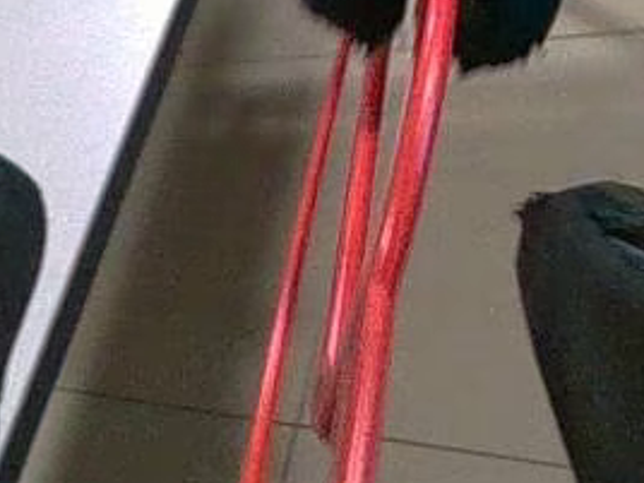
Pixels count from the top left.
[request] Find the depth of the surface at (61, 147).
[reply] Its depth is about 0.450 m.
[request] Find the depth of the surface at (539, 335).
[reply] Its depth is about 0.103 m.
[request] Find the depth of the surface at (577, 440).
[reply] Its depth is about 0.093 m.
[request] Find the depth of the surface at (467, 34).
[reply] Its depth is about 0.118 m.
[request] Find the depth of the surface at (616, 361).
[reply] Its depth is about 0.087 m.
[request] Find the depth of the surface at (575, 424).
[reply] Its depth is about 0.094 m.
